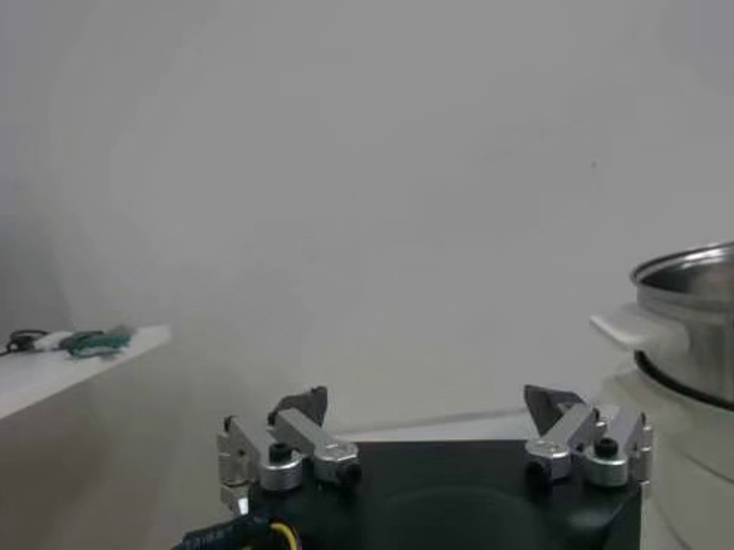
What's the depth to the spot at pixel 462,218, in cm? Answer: 65.2cm
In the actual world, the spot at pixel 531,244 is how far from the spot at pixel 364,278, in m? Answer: 0.232m
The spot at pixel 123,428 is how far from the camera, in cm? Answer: 79.1cm
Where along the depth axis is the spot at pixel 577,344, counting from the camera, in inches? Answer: 25.7in
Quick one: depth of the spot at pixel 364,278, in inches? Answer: 27.1in
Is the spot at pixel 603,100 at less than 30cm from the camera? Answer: no
